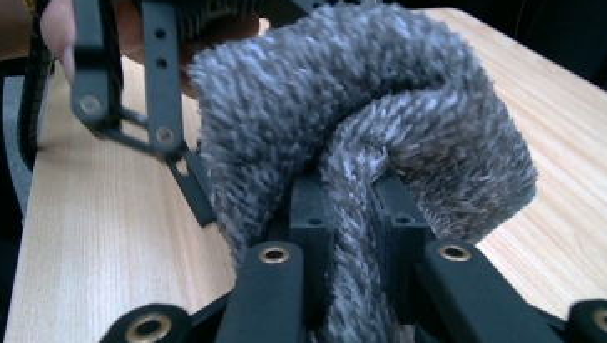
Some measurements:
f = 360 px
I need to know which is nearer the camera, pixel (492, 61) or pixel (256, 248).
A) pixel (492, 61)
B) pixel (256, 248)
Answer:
B
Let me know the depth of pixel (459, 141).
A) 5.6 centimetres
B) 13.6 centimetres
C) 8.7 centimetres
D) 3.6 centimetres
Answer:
C
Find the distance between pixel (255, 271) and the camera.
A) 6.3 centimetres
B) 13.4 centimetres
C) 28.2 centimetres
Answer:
A
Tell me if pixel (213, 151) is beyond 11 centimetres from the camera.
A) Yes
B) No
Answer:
B
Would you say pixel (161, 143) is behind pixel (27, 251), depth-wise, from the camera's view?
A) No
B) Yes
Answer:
A
